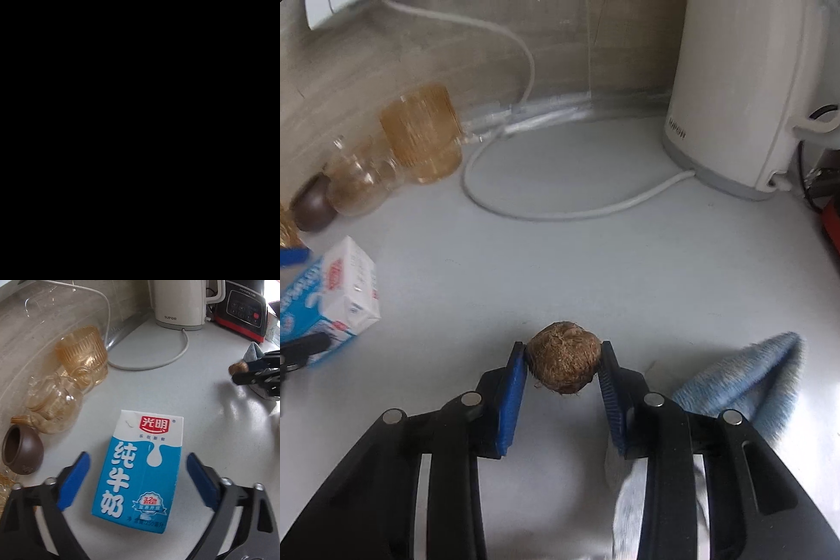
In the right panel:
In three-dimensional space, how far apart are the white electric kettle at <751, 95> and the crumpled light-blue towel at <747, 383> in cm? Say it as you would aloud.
Twenty centimetres.
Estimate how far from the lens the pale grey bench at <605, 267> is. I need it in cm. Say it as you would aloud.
Seventeen centimetres.
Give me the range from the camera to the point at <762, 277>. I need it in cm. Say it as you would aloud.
Sixteen centimetres.
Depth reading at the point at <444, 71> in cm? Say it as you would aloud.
Twenty centimetres.
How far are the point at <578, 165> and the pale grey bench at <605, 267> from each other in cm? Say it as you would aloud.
Twelve centimetres.
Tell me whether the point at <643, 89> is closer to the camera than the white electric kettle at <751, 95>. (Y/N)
N.
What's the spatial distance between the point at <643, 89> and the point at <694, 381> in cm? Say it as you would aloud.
Thirty-four centimetres.
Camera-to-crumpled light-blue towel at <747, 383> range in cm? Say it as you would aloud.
Nine centimetres.
